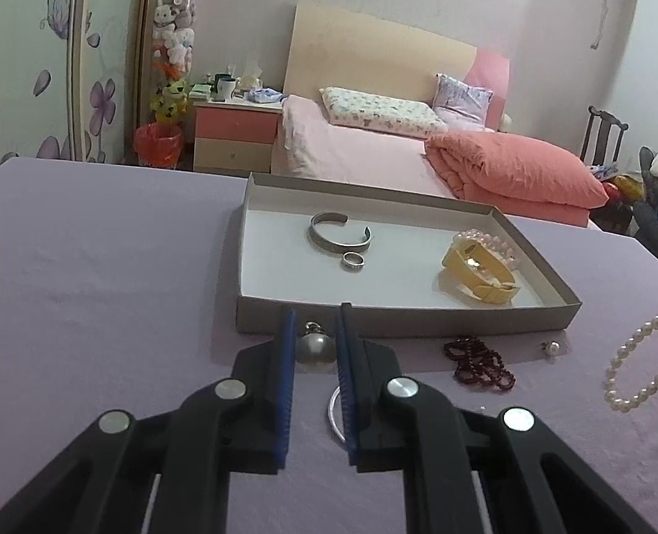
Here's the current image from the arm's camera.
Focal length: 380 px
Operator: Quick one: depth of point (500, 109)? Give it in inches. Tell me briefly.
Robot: The distance from the camera to point (500, 109) is 88.8 inches.
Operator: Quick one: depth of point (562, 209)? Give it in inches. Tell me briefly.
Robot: The distance from the camera to point (562, 209) is 52.6 inches.
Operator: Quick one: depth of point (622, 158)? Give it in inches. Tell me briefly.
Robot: The distance from the camera to point (622, 158) is 89.7 inches.
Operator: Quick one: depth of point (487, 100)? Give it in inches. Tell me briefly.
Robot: The distance from the camera to point (487, 100) is 85.1 inches.
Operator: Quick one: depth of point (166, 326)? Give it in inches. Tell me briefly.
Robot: The distance from the camera to point (166, 326) is 10.2 inches.
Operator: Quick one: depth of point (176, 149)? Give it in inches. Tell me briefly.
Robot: The distance from the camera to point (176, 149) is 70.8 inches.
